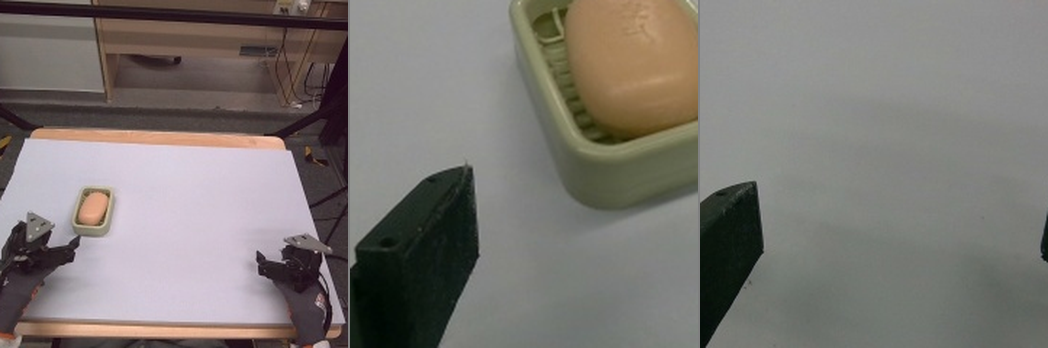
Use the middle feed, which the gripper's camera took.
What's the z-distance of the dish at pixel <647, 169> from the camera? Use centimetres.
About 15.3 cm from the camera.
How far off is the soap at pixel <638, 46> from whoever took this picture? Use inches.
Depth: 6.3 in.
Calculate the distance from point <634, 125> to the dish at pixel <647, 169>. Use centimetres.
That's roughly 1.8 cm.
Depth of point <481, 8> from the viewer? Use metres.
Approximately 0.267 m.
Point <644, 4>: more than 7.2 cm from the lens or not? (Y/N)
Y
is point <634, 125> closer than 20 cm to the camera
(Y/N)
Y
